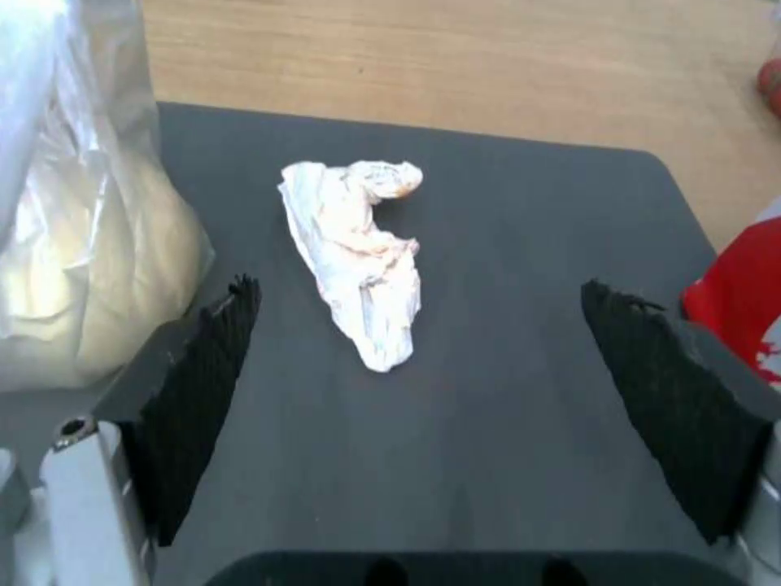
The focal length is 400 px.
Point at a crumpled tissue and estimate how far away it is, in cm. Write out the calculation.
Position in the image: (363, 256)
Endpoints: (348, 337), (350, 164)
Span in the image = √((350 - 348)² + (337 - 164)²) = 173 px
Actual span ≈ 8.0 cm
Depth = focal length × actual span / span in the image = 400 × 8.0 / 173 = 18.5 cm
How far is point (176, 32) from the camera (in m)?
0.285
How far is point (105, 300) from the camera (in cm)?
13.2
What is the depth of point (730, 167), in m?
0.320
